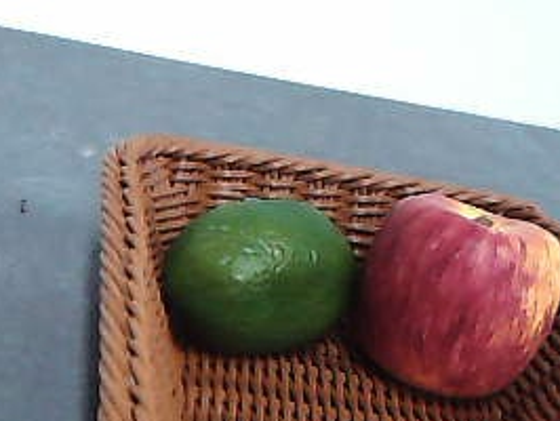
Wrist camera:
[INFO] the green fruit at x=260, y=272–the red-yellow apple at x=462, y=291 distance (meters): 0.070
[INFO] the green fruit depth value (meters): 0.335
[INFO] the green fruit width (meters): 0.071
